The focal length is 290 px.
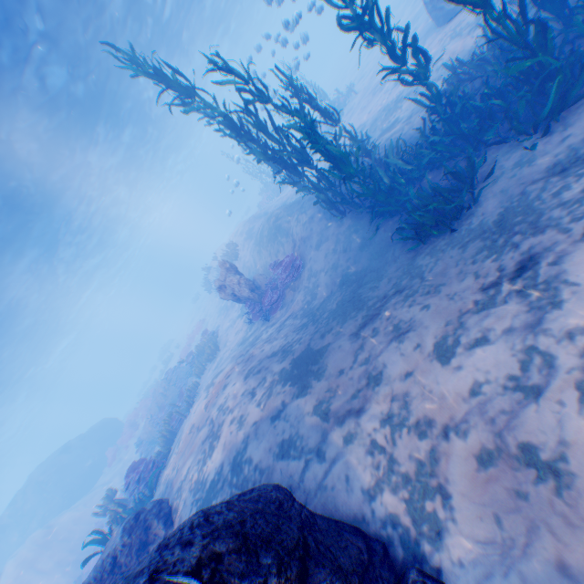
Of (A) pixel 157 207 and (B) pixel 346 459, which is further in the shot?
(A) pixel 157 207

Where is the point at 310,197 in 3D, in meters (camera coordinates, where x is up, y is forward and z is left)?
(4.10, 12.67, -0.81)

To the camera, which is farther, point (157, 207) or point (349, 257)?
point (157, 207)

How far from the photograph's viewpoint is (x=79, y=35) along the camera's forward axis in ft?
41.4

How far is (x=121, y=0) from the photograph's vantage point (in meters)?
13.8

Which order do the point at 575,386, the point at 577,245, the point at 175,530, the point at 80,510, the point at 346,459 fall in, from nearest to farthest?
the point at 575,386, the point at 175,530, the point at 577,245, the point at 346,459, the point at 80,510

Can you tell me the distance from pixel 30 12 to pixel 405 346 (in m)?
16.0

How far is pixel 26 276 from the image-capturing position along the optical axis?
66.5ft

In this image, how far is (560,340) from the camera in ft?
9.27

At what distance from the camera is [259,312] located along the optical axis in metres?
13.8

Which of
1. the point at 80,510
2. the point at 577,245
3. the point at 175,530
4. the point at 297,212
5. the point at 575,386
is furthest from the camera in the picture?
the point at 80,510

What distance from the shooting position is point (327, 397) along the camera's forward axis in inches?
198

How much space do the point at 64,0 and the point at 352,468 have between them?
1779 cm

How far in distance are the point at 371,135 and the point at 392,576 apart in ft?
49.2

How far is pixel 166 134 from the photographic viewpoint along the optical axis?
104 ft

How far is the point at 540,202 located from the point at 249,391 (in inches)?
262

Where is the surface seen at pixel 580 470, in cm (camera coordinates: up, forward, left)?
(-139, 228, -225)

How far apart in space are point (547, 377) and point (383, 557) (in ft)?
8.19

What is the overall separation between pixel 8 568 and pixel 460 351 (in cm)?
2784

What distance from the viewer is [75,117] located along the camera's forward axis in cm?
1549

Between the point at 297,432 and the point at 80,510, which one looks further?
the point at 80,510

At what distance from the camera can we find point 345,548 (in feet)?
9.89

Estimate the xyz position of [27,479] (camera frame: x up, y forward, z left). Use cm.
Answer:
(-1720, 2678, 2423)
